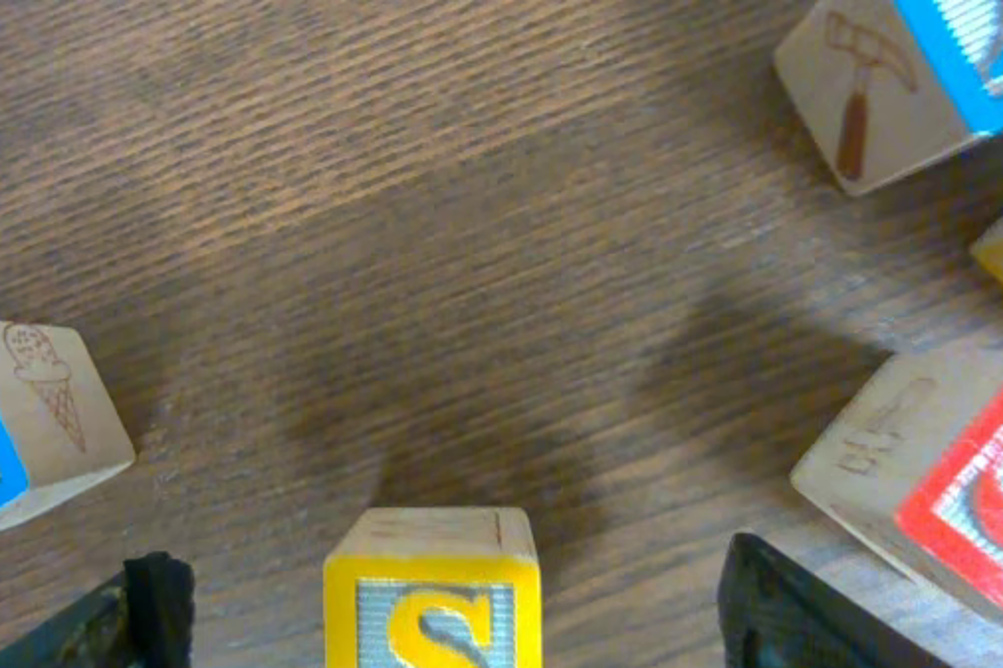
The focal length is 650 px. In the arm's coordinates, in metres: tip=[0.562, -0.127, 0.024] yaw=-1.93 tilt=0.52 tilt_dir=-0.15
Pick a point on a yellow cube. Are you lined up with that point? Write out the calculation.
Yellow cube: at (431, 567)
Spot straight below the gripper: (428, 585)
Offset right in the image ≈ 0.001 m
Offset up in the image ≈ 0.004 m
Image right, in the arm's axes = (cos(yaw), sin(yaw)) = (cos(-1.93), sin(-1.93)) = (-0.352, -0.936)
Image up, in the arm's axes = (-sin(yaw), cos(yaw)) = (0.936, -0.352)
Move = offset right · image right + offset up · image up = 0.001 · (-0.352, -0.936) + 0.004 · (0.936, -0.352) = (0.003, -0.002) m
Target = tip + move = (0.562, -0.127) + (0.003, -0.002) = (0.565, -0.129) m
Length of the move = √(0.003² + (-0.002)²) = 0.004 m
Lined up (within 0.02 m)? 0.004 < 0.02, so yes
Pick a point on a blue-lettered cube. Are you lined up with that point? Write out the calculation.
Blue-lettered cube: at (916, 76)
Spot straight below the gripper: (428, 585)
Offset right in the image ≈ 0.068 m
Offset up in the image ≈ 0.074 m
Image right, in the arm's axes = (cos(yaw), sin(yaw)) = (cos(-1.93), sin(-1.93)) = (-0.352, -0.936)
Image up, in the arm's axes = (-sin(yaw), cos(yaw)) = (0.936, -0.352)
Move = offset right · image right + offset up · image up = 0.068 · (-0.352, -0.936) + 0.074 · (0.936, -0.352) = (0.045, -0.090) m
Target = tip + move = (0.562, -0.127) + (0.045, -0.090) = (0.607, -0.217) m
Length of the move = √(0.045² + (-0.090)²) = 0.101 m
Lined up (within 0.02 m)? 0.101 ≥ 0.02, so no
